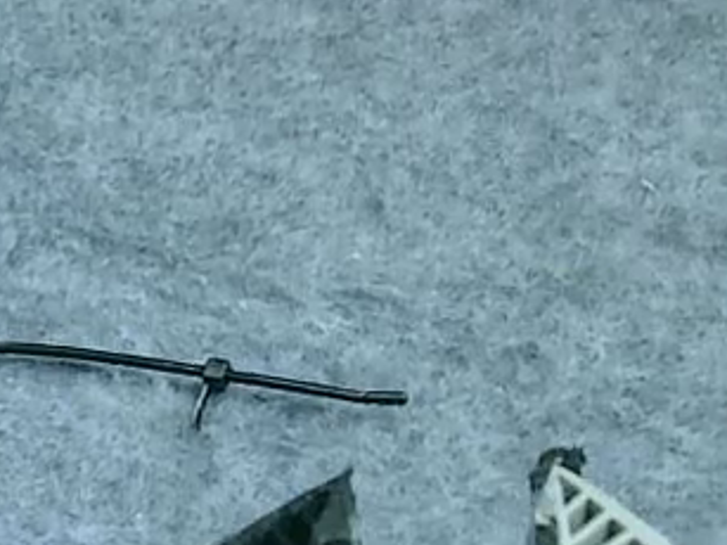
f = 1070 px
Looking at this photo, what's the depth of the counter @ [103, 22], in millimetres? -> around 226 mm
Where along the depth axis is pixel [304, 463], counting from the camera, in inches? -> around 7.3 in
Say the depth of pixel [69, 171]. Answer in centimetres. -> around 21.3 cm
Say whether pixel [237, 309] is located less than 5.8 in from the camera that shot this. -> nope
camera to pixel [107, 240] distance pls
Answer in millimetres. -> around 206 mm
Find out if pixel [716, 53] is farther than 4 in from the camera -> yep
